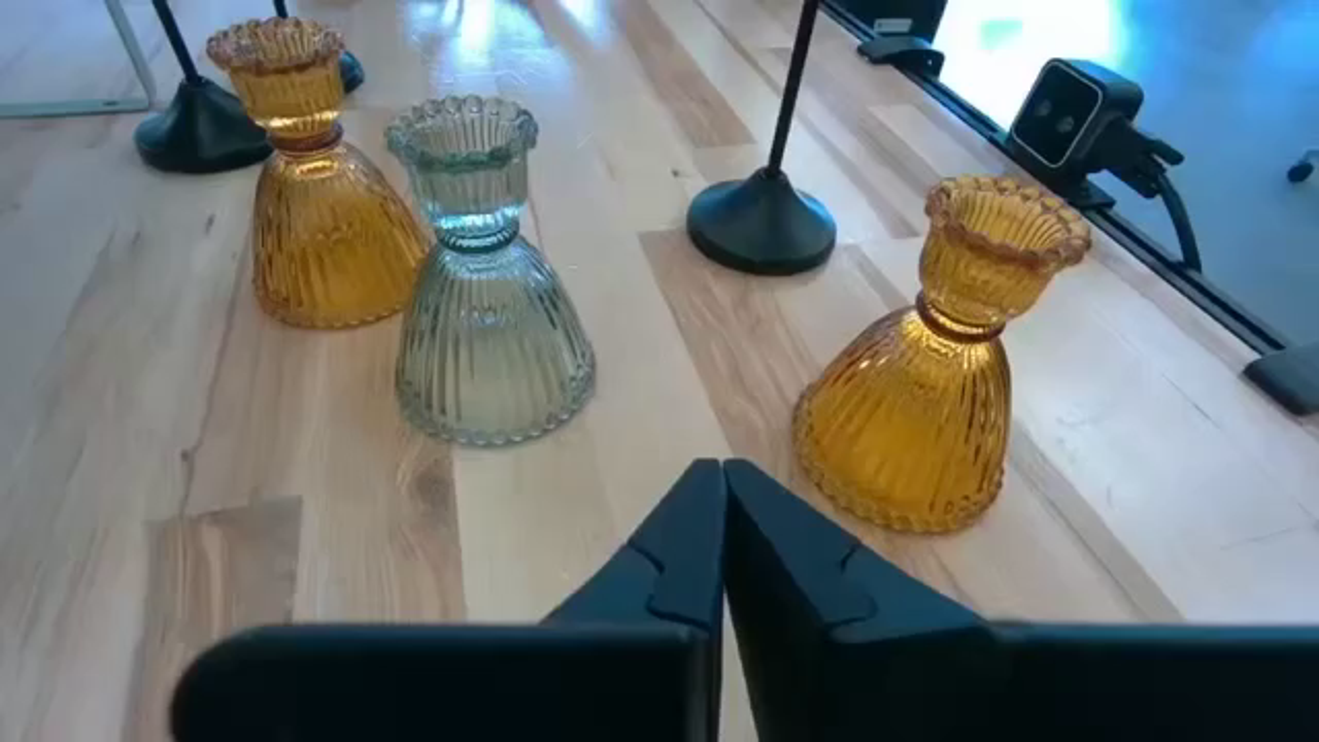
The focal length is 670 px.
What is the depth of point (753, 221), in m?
0.313
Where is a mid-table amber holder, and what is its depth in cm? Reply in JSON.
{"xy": [903, 411], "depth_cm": 20.1}
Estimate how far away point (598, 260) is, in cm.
30.3
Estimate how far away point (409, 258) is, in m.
0.273
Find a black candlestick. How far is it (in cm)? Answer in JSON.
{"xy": [203, 137], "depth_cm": 33.1}
